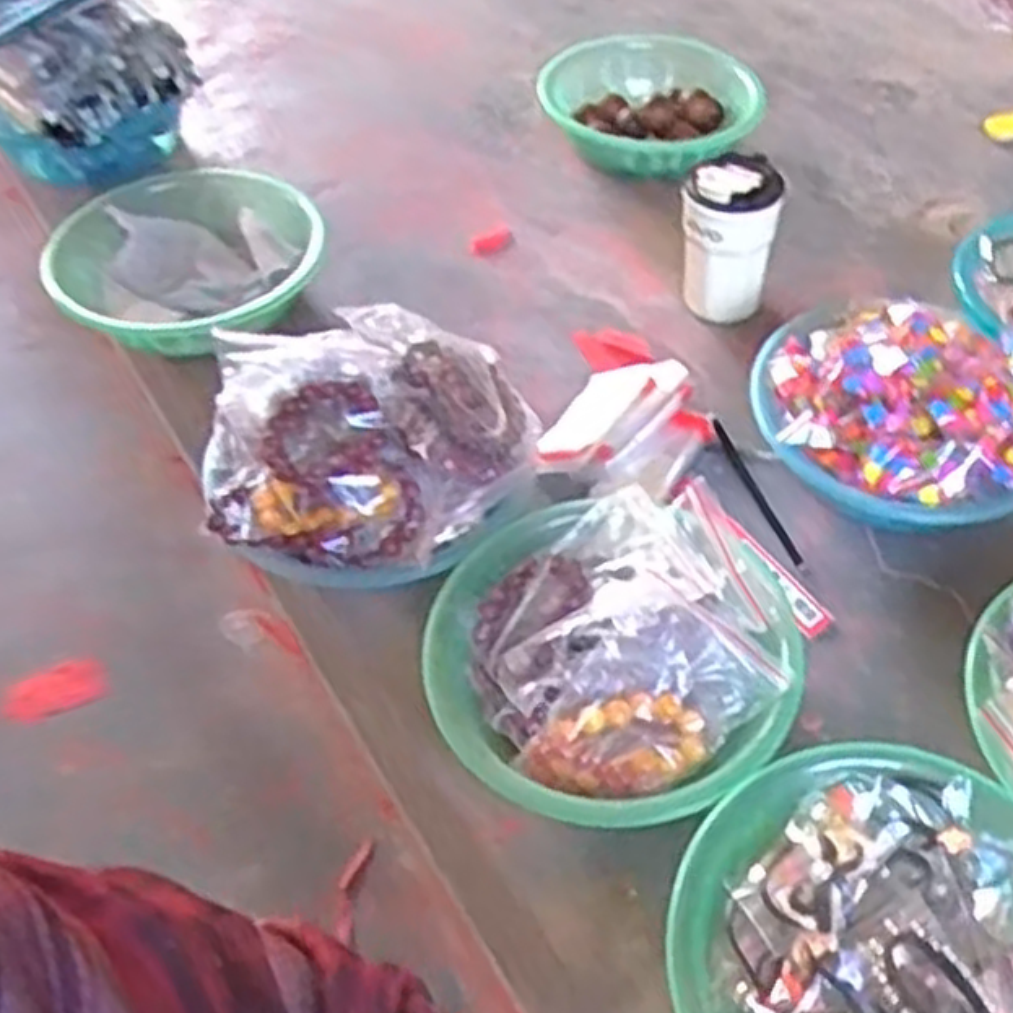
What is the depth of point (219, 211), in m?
0.984
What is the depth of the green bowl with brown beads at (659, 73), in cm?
119.6
